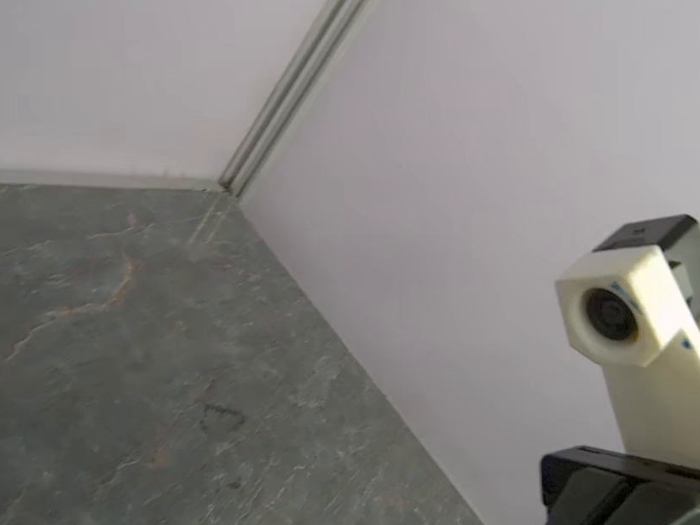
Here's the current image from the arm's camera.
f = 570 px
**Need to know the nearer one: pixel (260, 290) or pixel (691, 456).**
Pixel (691, 456)

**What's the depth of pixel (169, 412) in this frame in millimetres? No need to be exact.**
512 mm

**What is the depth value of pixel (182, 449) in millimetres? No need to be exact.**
491 mm

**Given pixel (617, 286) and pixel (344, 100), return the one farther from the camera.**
Pixel (344, 100)

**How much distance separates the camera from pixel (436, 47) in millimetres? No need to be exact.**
708 mm

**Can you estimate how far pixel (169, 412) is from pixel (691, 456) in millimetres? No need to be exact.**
427 mm

